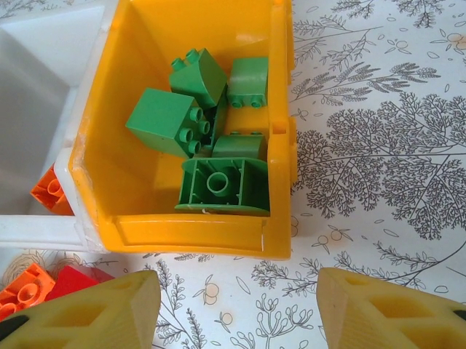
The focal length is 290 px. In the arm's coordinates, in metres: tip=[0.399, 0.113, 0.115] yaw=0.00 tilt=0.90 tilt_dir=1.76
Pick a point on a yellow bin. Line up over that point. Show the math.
Yellow bin: at (190, 235)
Spot straight below the gripper: (275, 293)
Offset right in the picture ≈ -0.043 m
Offset up in the picture ≈ 0.032 m
Picture right, in the arm's axes = (cos(yaw), sin(yaw)) = (cos(0.00), sin(0.00)) = (1.000, 0.000)
Picture up, in the arm's axes = (-sin(yaw), cos(yaw)) = (0.000, 1.000)
Move = offset right × picture right + offset up × picture up = -0.043 × (1.000, 0.000) + 0.032 × (0.000, 1.000) = (-0.043, 0.032) m
New position = tip + move = (0.399, 0.113) + (-0.043, 0.032) = (0.356, 0.145) m
Distance to move = √((-0.043)² + 0.032²) = 0.054 m
Lined up already (within 0.02 m)? 0.054 ≥ 0.02, so no
